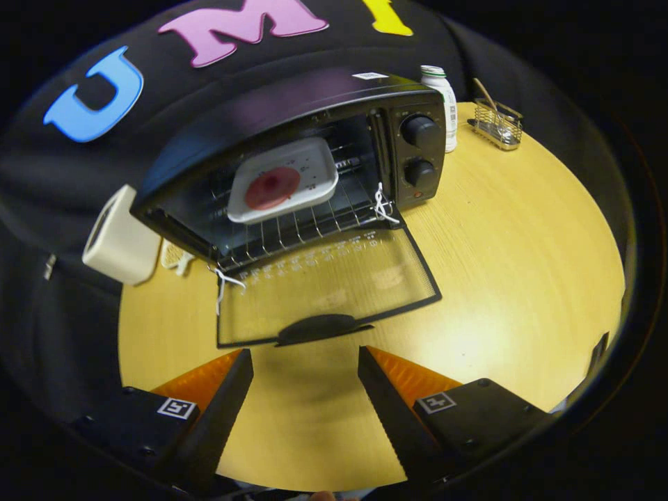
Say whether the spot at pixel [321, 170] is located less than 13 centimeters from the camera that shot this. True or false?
false
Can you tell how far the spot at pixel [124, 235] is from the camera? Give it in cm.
Roughly 32.5 centimeters from the viewpoint.
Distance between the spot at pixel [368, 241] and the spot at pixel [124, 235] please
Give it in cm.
approx 48.1 centimeters
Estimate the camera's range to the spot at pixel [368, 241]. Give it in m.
I'd say 0.303 meters.
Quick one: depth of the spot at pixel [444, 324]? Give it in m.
The spot at pixel [444, 324] sits about 0.225 meters away.
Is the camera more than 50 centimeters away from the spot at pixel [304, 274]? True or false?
false
